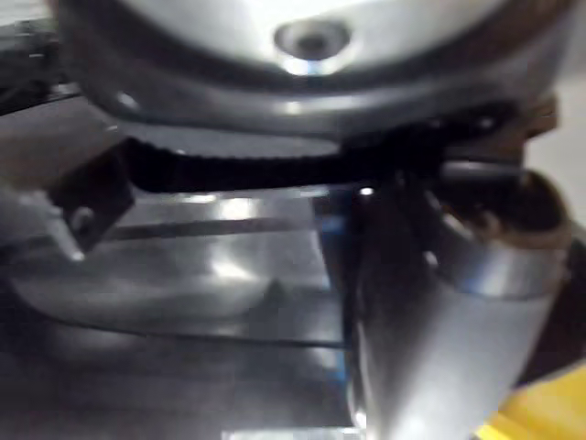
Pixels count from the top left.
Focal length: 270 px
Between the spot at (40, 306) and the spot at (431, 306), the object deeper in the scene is the spot at (40, 306).
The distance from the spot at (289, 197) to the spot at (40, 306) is 19.9 centimeters.
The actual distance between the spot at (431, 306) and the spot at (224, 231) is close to 10.2 centimeters.
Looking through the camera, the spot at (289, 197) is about 6.0 centimeters away.
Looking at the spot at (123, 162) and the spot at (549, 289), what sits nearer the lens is the spot at (549, 289).
